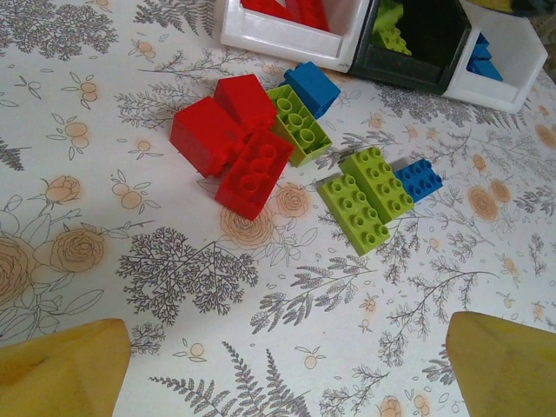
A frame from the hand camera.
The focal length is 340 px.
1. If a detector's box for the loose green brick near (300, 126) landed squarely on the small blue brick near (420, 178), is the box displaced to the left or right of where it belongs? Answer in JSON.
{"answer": "right"}
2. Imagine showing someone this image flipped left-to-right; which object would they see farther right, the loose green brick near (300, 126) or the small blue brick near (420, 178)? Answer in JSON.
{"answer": "the loose green brick"}
